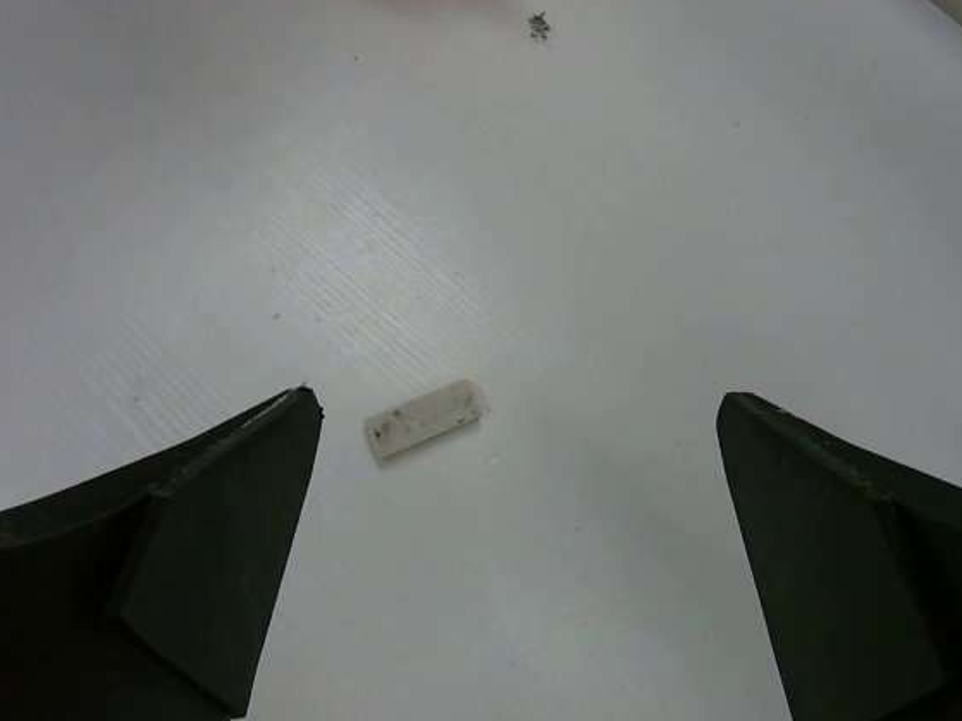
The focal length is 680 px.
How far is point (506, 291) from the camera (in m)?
0.363
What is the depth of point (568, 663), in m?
0.307
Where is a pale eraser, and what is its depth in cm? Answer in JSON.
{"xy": [453, 406], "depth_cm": 33.1}
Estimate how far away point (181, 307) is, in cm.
32.9
